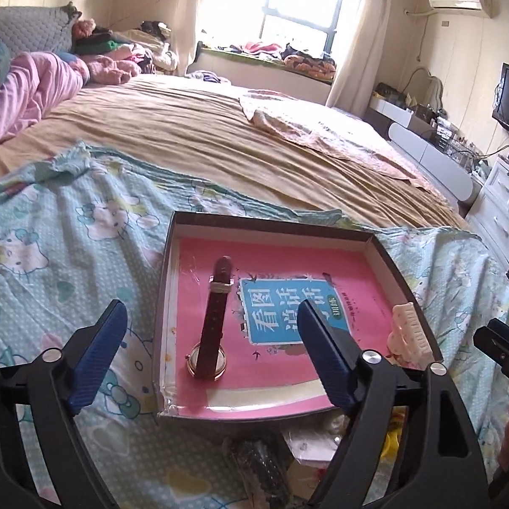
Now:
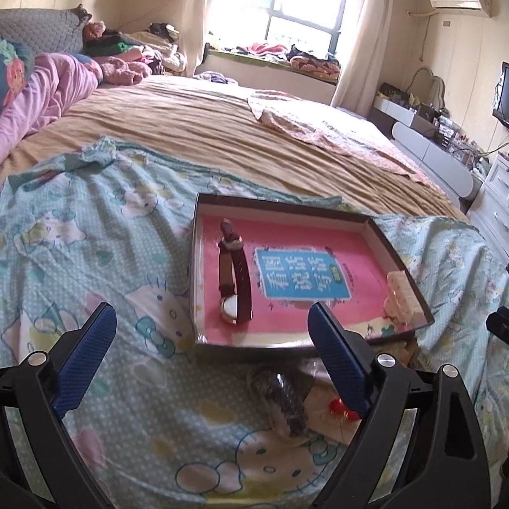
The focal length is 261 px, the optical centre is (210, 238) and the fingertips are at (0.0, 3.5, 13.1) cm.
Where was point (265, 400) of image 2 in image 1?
[244, 471]
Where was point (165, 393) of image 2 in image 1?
[127, 461]
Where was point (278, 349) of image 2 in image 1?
[261, 413]
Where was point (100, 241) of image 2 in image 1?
[62, 269]
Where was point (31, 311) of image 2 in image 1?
out of view
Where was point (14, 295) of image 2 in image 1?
out of view
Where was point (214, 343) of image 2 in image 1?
[185, 410]
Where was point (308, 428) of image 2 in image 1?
[291, 498]
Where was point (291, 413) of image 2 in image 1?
[272, 491]
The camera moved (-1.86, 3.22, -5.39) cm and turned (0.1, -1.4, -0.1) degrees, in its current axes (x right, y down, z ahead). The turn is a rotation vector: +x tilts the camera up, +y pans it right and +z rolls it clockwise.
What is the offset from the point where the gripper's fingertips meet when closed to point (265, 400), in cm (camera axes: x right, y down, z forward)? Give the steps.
In image 1: (244, 471)
Lens distortion: too large to triangulate
Depth by eye ≈ 18.1 cm
Right of the camera ≈ 4.6 cm
Down from the camera ≈ 13.4 cm
Offset = (right, down, depth) - fingertips = (4.6, 13.4, 18.1) - (0.0, 3.5, 13.1) = (4.6, 9.9, 5.0) cm
Between the fingers? no
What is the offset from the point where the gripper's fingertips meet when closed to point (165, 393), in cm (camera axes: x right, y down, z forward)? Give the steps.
In image 1: (127, 461)
Lens distortion: too large to triangulate
Depth by eye ≈ 18.0 cm
Right of the camera ≈ -3.6 cm
Down from the camera ≈ 12.4 cm
Offset = (right, down, depth) - fingertips = (-3.6, 12.4, 18.0) - (0.0, 3.5, 13.1) = (-3.6, 8.9, 4.9) cm
Between the fingers? no
